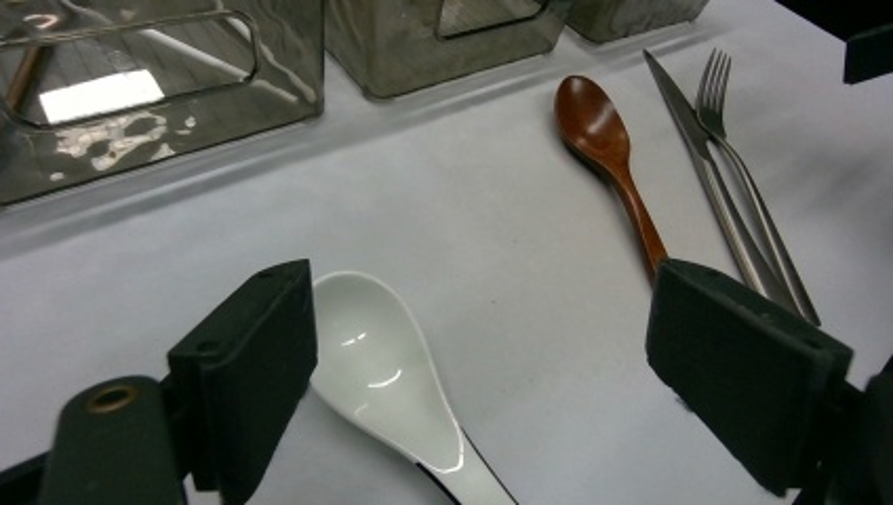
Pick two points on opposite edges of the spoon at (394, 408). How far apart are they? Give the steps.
True span ≈ 7.5 cm
Opposite edges: (322, 277), (434, 480)
Span in the image = √((434 − 322)² + (480 − 277)²) = 232 px
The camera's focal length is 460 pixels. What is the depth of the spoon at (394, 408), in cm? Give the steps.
Depth = focal length × true span ÷ span in the image = 460 × 7.5 ÷ 232 = 14.9 cm
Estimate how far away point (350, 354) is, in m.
0.15
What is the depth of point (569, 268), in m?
0.21
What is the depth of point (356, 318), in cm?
15.9
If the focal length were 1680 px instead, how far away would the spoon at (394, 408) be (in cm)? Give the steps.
Depth = focal length × true span ÷ span in the image = 1680 × 7.5 ÷ 232 = 54.3 cm
